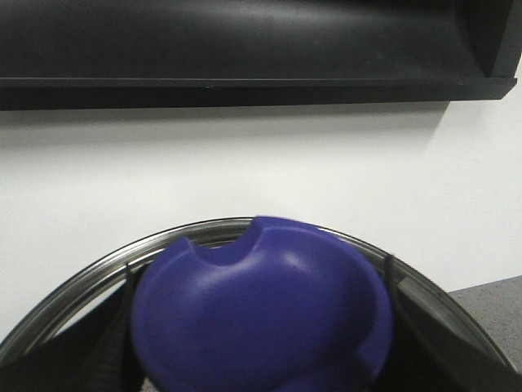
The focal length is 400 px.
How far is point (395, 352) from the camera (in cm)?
8.1
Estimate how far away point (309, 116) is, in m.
0.429
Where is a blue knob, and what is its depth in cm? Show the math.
Pixel: (281, 309)
Edges: (133, 304), (390, 304)
Apparent span = 390 - 133 = 257 px
True span ≈ 5.3 cm
Depth = focal length × true span / apparent span = 400 × 5.3 / 257 = 8.2 cm
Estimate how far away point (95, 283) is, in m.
0.163
